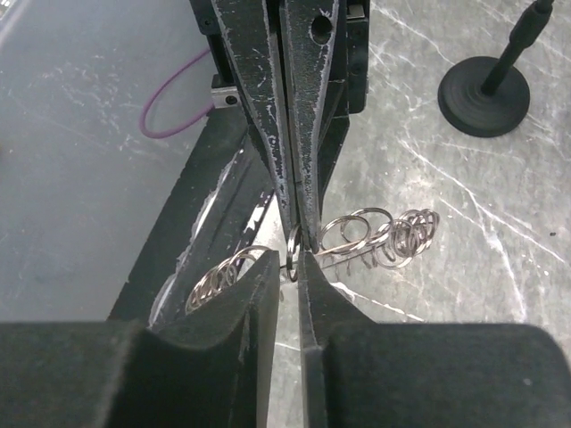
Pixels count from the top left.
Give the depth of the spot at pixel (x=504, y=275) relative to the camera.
About 16.6 inches
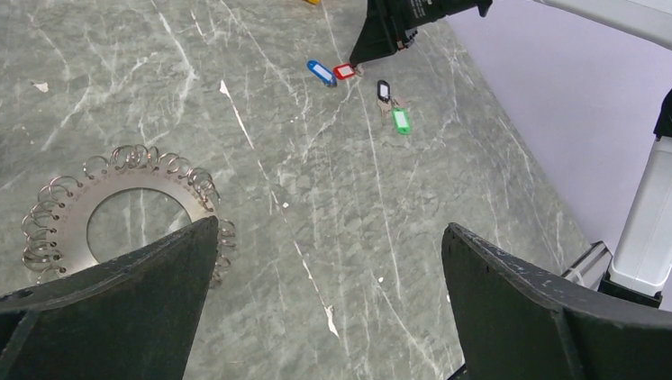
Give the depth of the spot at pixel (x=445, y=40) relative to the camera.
About 32.5 inches
